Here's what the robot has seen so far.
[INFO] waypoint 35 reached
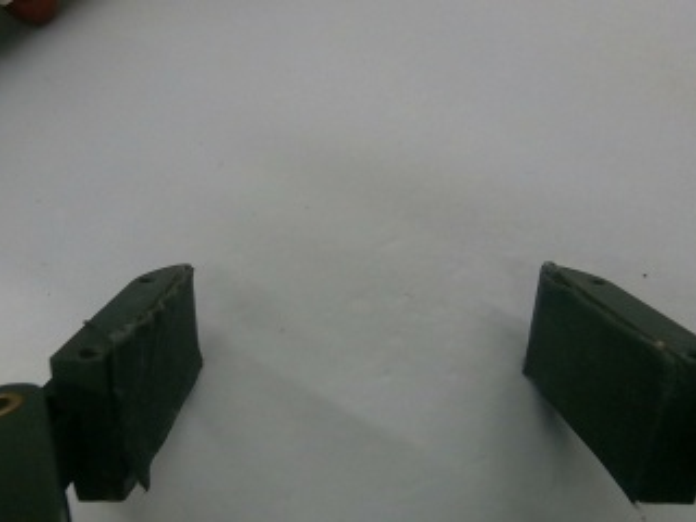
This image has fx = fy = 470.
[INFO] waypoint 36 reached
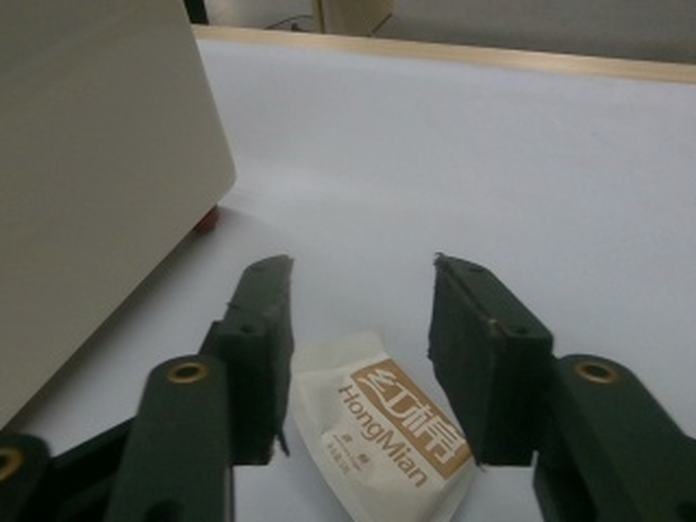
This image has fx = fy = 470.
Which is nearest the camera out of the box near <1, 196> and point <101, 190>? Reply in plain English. the box near <1, 196>
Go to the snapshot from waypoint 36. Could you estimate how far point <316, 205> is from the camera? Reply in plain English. 9.0 in from the camera.
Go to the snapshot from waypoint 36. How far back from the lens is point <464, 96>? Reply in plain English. I'd estimate 11.2 in.
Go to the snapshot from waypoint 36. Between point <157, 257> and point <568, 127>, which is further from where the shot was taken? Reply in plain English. Point <568, 127> is farther.
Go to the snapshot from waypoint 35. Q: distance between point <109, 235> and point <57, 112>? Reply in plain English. Roughly 2.0 in in a straight line.
